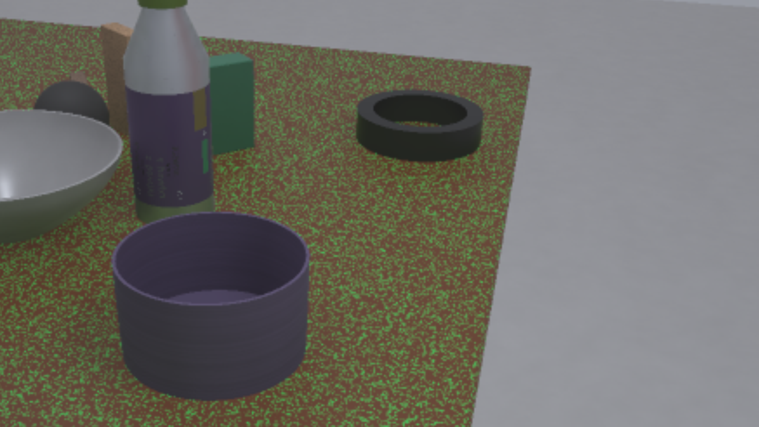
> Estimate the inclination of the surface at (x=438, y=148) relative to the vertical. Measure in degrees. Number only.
0
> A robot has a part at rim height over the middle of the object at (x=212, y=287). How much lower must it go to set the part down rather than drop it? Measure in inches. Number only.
1.9
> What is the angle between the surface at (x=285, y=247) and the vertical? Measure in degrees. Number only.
0
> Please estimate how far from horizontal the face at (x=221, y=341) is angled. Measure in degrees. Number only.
89
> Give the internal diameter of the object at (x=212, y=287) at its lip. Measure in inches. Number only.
3.7
